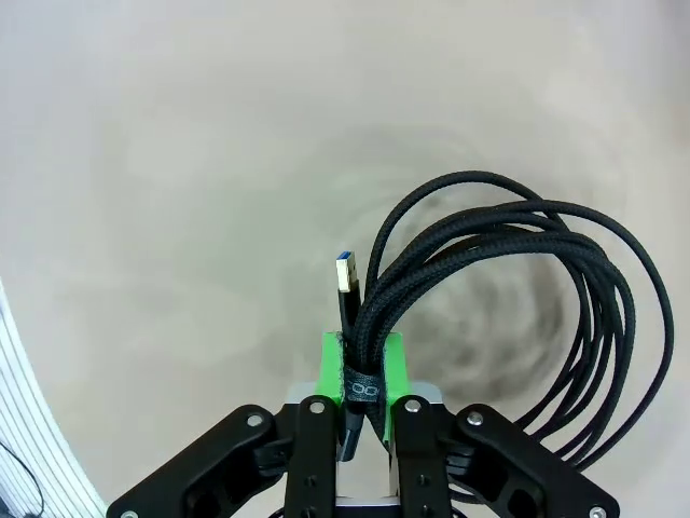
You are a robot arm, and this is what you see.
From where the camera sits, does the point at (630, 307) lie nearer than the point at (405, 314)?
Yes

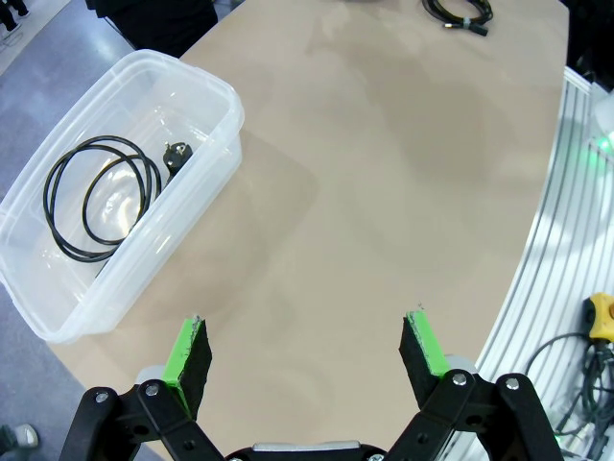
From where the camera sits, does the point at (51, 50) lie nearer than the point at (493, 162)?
No

